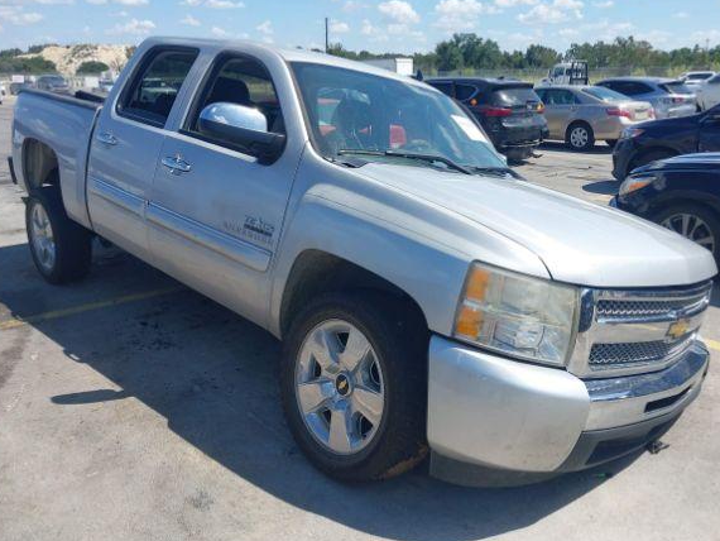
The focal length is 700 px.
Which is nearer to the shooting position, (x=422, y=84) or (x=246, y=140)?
(x=246, y=140)

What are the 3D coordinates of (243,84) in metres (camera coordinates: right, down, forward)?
(-0.72, -1.14, 4.32)

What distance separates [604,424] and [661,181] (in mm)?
4225

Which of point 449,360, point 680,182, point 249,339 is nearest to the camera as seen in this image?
point 449,360

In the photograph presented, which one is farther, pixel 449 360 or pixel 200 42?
pixel 200 42

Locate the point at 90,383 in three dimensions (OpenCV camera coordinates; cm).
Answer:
(-152, 64, 398)

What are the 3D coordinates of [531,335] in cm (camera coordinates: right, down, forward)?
(63, 24, 258)

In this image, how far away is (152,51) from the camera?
4818 mm

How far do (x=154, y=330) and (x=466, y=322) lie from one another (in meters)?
2.83

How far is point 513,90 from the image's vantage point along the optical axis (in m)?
14.9

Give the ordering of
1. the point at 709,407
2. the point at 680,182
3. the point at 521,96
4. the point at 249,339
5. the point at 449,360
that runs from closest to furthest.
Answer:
the point at 449,360
the point at 709,407
the point at 249,339
the point at 680,182
the point at 521,96

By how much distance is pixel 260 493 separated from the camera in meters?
3.01

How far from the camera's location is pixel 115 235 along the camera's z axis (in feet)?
15.4

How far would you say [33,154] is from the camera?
585cm

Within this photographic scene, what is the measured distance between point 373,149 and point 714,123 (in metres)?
7.72

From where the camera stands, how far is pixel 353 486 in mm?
3071

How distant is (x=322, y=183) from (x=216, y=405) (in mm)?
1373

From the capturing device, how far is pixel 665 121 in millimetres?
9953

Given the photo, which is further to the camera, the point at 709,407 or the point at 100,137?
the point at 100,137

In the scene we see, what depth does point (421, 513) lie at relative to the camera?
2931 mm

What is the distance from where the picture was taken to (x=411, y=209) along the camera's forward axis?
9.53ft

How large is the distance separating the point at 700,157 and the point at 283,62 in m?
4.36

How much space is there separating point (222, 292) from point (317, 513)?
1.40 meters
